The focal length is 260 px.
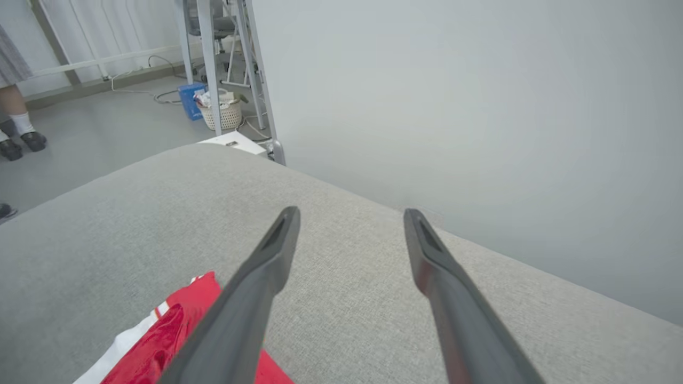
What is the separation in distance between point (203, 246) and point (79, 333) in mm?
144

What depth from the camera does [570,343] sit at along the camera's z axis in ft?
0.794

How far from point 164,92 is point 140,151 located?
1.295 meters

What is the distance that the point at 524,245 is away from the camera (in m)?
0.487

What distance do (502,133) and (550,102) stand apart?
76 millimetres

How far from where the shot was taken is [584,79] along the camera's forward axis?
326 mm

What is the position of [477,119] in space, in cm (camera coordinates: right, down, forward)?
(22.9, -11.9, 43.7)

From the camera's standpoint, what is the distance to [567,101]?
34.8 centimetres

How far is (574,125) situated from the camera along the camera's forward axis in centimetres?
35.6

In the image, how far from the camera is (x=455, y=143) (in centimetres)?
48.3

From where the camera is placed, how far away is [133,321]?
262mm

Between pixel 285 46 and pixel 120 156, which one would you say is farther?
pixel 120 156

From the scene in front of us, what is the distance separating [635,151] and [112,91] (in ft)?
12.113

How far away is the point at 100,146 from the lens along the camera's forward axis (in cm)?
157.4

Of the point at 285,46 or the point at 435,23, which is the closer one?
the point at 435,23

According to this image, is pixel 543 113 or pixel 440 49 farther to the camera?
pixel 440 49

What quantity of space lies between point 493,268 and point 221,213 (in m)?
0.379

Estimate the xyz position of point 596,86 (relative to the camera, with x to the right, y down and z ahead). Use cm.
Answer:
(32.8, -13.3, 32.1)

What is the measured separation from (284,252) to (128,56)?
334.6 centimetres

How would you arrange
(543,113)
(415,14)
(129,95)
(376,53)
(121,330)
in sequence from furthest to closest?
(129,95) > (376,53) > (415,14) > (543,113) > (121,330)

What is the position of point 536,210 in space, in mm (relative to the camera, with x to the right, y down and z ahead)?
(337, 35, 444)

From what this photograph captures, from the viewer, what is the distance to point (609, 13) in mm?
281

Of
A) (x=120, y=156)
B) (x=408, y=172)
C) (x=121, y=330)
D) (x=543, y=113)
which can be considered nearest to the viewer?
(x=121, y=330)
